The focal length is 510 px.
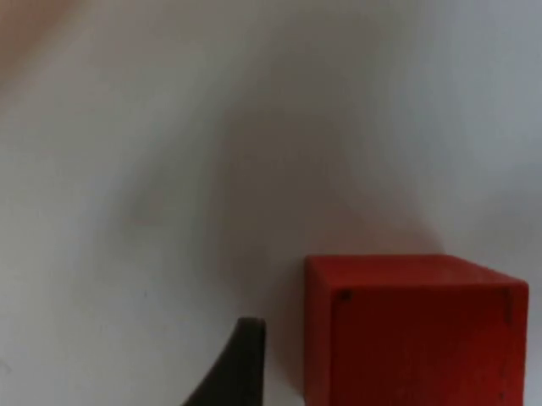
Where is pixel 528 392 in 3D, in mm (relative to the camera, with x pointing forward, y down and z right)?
(179, 60, 89)

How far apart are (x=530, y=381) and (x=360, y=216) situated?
0.269ft

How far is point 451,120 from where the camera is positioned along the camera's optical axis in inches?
6.78

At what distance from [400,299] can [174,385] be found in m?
0.09

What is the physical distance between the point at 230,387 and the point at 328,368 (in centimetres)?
4.5

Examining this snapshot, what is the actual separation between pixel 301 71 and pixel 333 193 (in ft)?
0.14

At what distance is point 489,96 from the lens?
0.17 metres

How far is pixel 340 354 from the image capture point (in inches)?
4.86

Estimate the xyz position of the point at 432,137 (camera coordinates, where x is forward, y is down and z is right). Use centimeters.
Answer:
(17.2, -2.7, 5.4)

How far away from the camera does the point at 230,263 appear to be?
171mm

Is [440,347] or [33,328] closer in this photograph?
[440,347]

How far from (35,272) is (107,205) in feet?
0.10

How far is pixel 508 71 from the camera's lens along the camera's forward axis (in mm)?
173

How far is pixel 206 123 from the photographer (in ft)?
0.55

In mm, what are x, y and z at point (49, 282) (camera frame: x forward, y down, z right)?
(168, 21, -71)

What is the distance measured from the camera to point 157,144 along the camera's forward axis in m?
0.17

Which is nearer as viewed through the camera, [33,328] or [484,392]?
[484,392]

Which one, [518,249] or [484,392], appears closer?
[484,392]

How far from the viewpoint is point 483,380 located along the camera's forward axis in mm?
126

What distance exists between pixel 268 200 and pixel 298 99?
35mm

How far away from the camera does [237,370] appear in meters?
0.09
